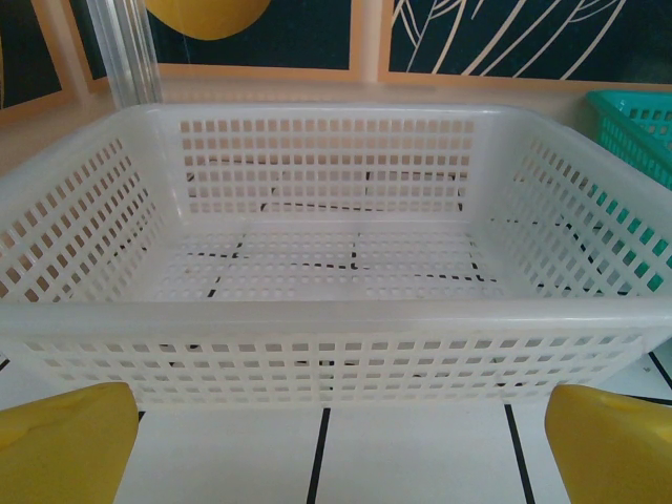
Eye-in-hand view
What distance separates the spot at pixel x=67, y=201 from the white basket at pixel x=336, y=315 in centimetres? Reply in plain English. Estimated: 20.9 centimetres.
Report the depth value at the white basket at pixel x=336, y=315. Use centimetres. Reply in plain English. The camera is 13.7 centimetres from the white basket at pixel x=336, y=315.
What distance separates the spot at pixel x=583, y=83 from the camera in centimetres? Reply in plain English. Estimated at 41.4 centimetres.
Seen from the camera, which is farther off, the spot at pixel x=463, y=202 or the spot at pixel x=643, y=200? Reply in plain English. I think the spot at pixel x=463, y=202.
